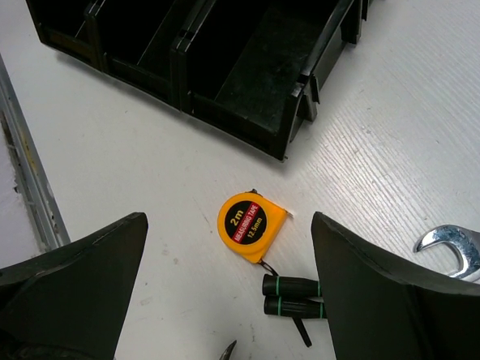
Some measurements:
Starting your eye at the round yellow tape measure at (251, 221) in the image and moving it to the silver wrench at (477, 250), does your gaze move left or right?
right
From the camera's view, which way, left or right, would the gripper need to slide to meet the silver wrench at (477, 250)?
right
